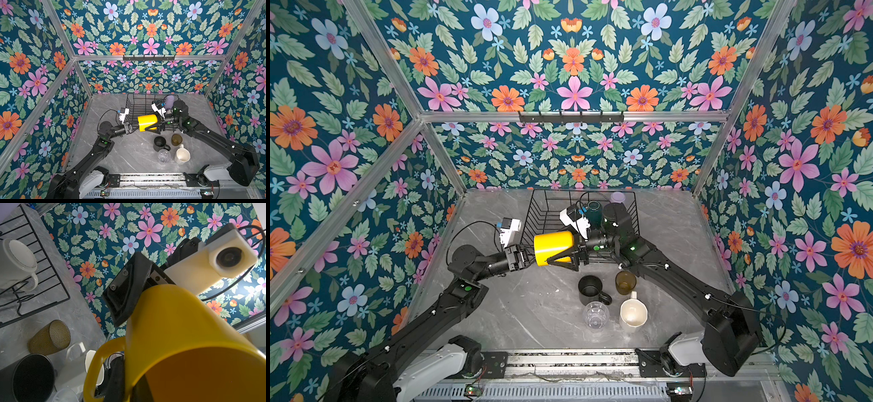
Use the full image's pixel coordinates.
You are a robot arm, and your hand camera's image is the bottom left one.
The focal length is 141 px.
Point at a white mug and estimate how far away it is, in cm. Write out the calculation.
Position in the image: (5, 263)
Edge pixels: (4, 288), (10, 238)
Span in the image = sqrt((10 - 4)^2 + (288 - 238)^2) = 50 px
True span ≈ 10.7 cm
Depth = focal length * true span / span in the image = 141 * 10.7 / 50 = 30.2 cm
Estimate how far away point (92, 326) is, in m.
0.688
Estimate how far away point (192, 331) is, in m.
0.070
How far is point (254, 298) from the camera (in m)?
0.734
